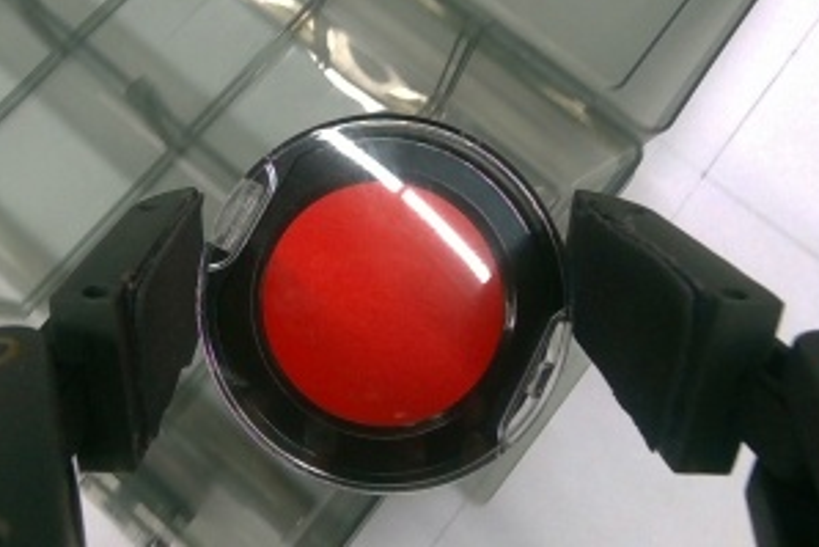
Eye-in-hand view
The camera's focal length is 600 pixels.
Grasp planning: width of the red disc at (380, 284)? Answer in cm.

3.7

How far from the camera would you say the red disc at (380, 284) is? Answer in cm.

9.1

